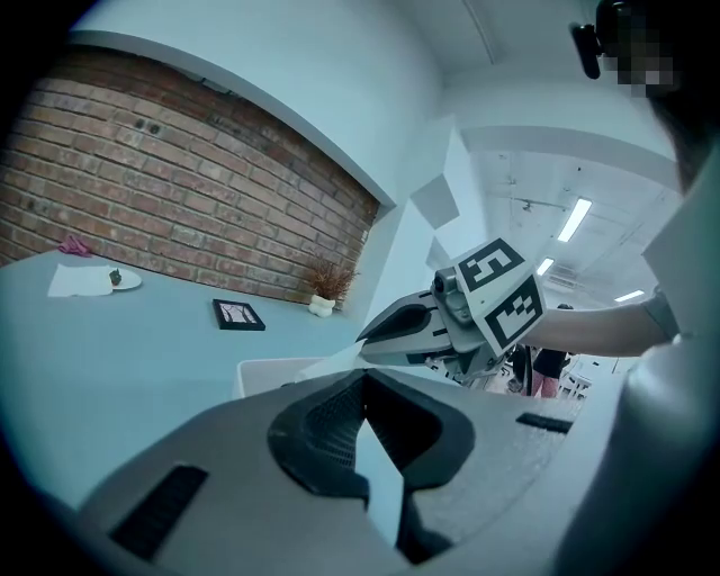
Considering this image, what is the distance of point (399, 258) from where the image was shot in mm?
943

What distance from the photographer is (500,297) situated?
0.334 feet

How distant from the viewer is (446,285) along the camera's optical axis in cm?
16.1

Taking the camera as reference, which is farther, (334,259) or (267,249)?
(334,259)

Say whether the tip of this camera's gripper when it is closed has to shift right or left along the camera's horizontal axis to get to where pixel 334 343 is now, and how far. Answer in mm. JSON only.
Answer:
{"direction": "left", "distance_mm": 93}

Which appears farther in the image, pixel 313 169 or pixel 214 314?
pixel 313 169

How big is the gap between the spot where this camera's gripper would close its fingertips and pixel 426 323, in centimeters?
8.6

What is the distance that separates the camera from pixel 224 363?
22.7 centimetres

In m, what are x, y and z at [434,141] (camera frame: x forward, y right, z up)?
(0.793, 0.439, 0.877)

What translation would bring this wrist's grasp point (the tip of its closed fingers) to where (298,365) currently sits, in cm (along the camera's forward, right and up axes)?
(12.4, -10.3, -6.5)

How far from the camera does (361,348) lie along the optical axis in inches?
7.30

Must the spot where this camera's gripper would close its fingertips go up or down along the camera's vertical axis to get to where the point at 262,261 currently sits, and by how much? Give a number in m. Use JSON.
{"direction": "up", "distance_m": 0.155}

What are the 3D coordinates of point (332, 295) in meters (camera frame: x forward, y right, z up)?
(0.720, -0.126, -0.038)

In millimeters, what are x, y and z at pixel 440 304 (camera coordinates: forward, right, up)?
(176, 86, -20)

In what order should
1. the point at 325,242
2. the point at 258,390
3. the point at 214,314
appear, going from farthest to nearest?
the point at 325,242
the point at 214,314
the point at 258,390

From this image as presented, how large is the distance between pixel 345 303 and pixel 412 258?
0.494 meters

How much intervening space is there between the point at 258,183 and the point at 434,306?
28.32 inches

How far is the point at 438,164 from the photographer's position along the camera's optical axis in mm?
762

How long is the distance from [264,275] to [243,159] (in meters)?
0.461

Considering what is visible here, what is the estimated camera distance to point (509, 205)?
86.58 inches

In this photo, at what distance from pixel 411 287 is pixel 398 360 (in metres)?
0.987

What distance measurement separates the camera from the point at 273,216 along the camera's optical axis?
613 millimetres

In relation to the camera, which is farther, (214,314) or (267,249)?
(267,249)

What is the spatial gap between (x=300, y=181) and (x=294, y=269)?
0.389 m

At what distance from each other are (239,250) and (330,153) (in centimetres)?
54.6

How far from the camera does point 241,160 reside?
0.457 metres

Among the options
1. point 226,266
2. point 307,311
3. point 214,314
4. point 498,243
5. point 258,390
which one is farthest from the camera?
point 307,311
